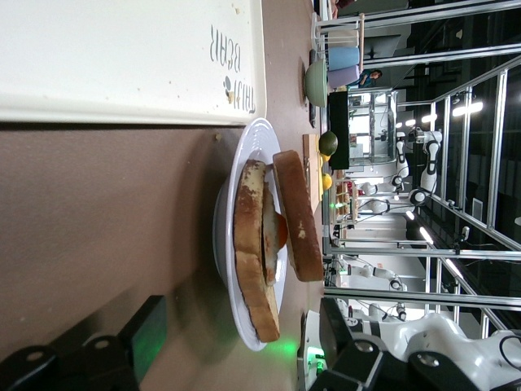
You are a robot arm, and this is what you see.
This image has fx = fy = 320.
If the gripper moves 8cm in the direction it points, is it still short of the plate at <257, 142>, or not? yes
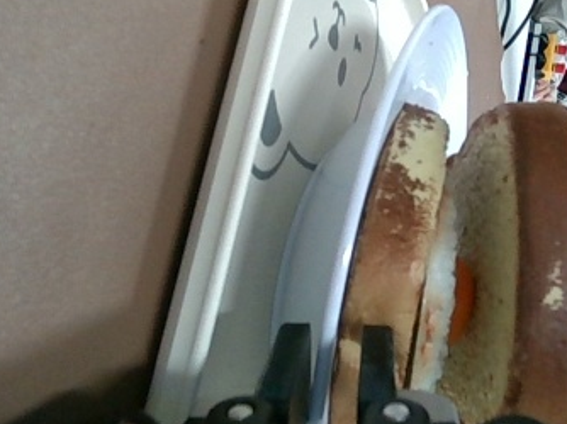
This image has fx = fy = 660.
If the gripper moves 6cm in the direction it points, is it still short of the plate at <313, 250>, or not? no
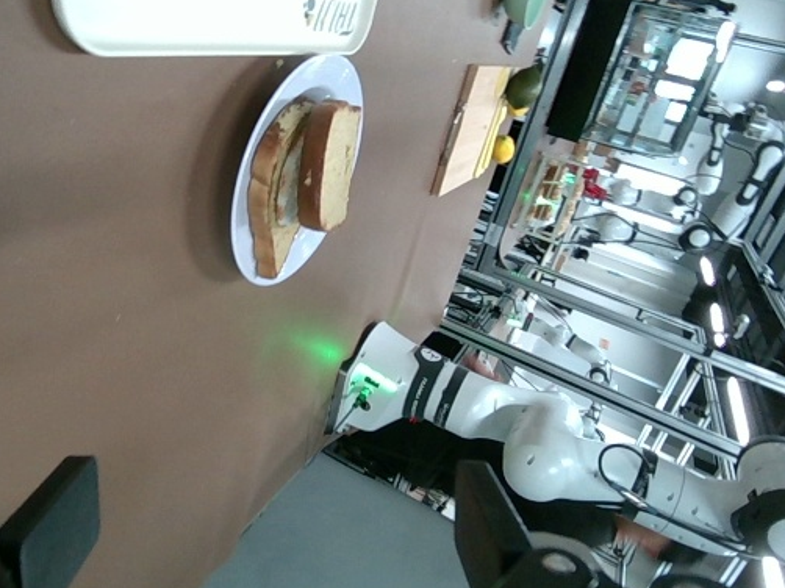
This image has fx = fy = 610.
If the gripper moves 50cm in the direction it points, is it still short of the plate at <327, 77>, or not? no
